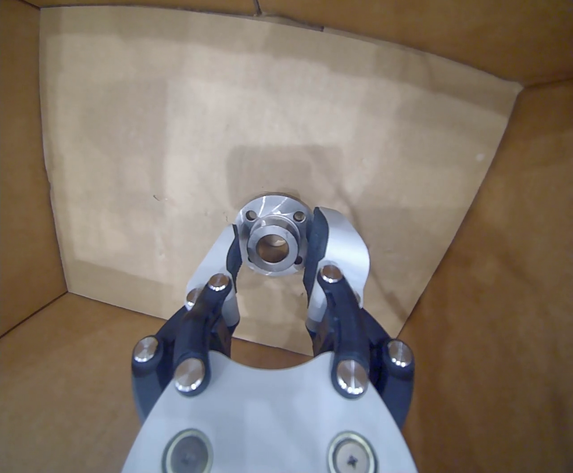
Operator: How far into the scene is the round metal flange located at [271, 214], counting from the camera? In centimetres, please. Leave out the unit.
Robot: 12.7
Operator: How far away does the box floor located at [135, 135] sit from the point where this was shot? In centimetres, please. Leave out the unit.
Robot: 13.1
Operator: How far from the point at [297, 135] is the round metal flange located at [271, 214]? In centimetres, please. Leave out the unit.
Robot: 4.8
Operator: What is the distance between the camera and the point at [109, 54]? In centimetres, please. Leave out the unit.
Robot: 11.5
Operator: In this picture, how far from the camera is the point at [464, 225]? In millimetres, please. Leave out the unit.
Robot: 126
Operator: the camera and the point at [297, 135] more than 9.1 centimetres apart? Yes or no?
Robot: Yes.
